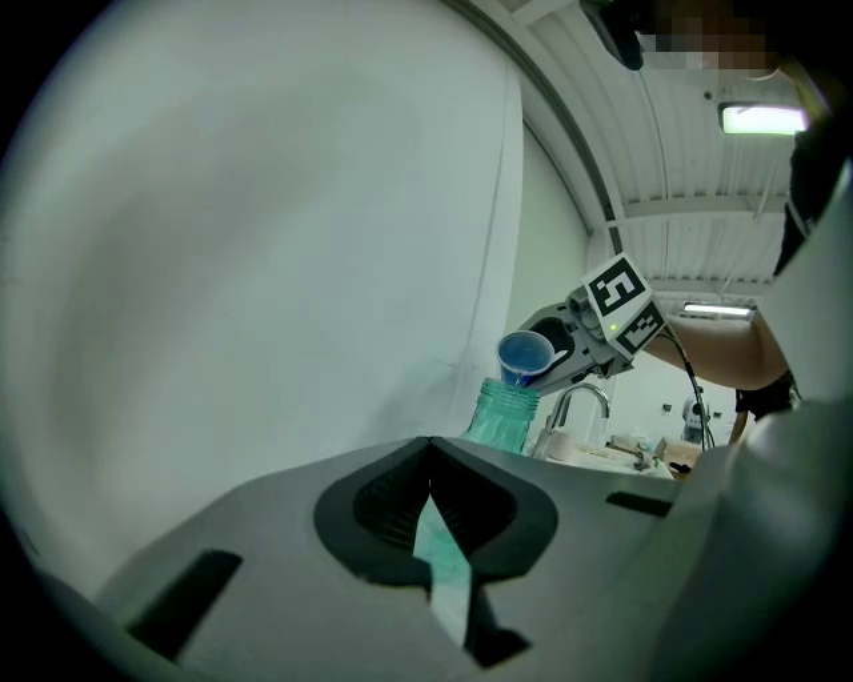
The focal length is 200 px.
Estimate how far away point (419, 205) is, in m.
0.252
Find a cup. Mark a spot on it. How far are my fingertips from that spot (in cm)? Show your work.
Where the fingertips would meet: pixel (440, 431), depth ≈ 11.0 cm
Cup: pixel (525, 356), depth ≈ 24.7 cm
Ahead = object depth − fingertip depth = 24.7 − 11.0 = 13.7 cm
Right of the fingertips ≈ 12.2 cm
Down from the fingertips ≈ -3.1 cm
Distance = √(ahead² + right² + down²) = √(13.7² + 12.2² + (-3.1)²) = 18.6 cm
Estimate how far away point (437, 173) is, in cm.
26.5
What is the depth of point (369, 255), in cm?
22.0
